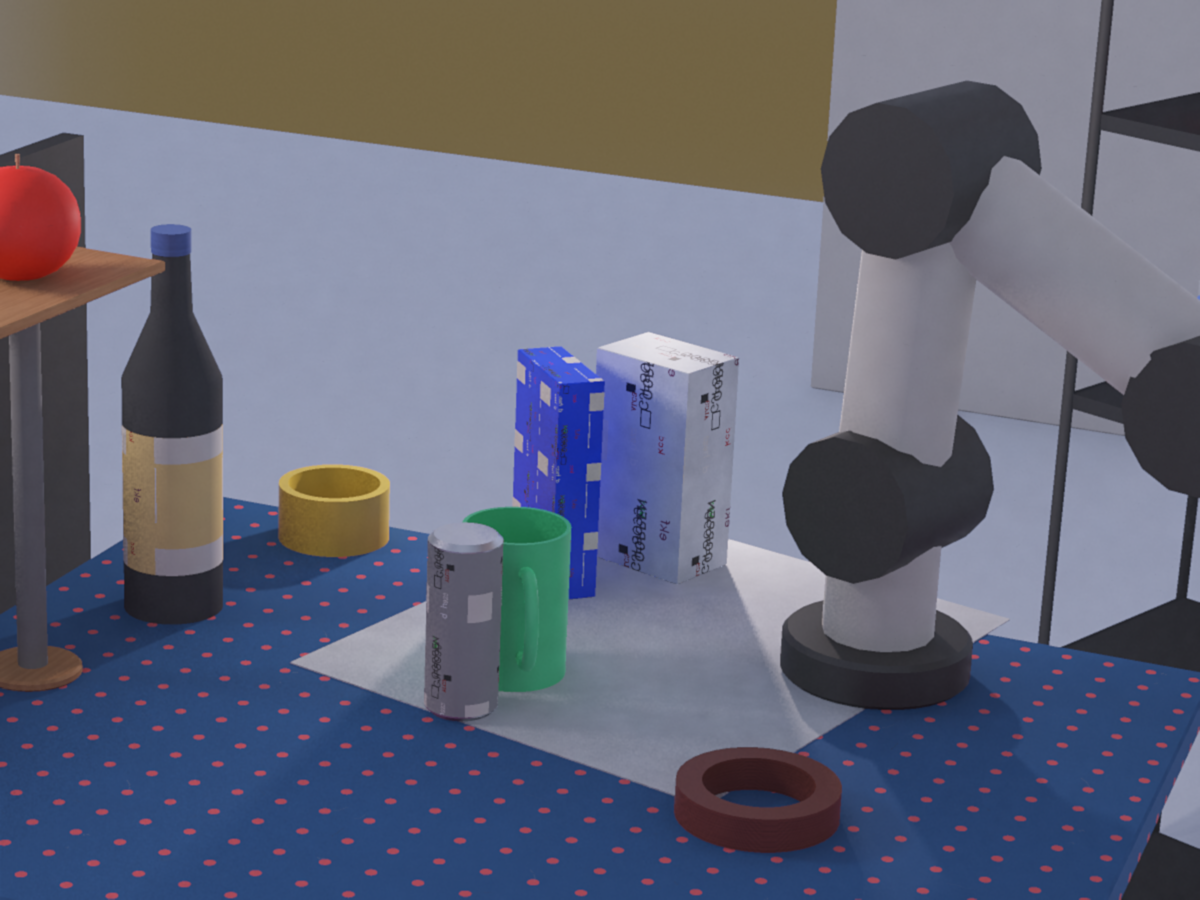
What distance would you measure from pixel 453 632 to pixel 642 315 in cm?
382.2

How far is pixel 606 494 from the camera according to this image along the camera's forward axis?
2305 mm

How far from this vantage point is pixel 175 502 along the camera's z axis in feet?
6.98

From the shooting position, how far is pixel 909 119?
1.92 metres

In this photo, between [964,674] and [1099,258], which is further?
[964,674]

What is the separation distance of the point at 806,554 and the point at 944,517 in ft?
0.34

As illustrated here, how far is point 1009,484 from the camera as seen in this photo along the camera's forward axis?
488.0 centimetres

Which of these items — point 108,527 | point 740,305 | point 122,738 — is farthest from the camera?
point 740,305

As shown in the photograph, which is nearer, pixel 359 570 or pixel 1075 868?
pixel 1075 868

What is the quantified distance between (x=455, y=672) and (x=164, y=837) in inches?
10.39

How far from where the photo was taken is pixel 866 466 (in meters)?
2.01

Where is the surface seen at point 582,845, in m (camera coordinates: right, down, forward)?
(-0.011, 0.257, 1.837)

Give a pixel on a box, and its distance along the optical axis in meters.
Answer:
(666,456), 2.253 meters

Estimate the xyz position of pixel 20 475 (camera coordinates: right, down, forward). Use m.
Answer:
(-0.410, 0.018, 2.000)

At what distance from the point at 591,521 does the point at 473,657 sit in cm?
26.1

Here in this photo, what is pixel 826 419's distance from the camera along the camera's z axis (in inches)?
203.94

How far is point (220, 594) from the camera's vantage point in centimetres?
218.3

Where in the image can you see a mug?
(531, 595)

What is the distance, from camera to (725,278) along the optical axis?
607.7 centimetres
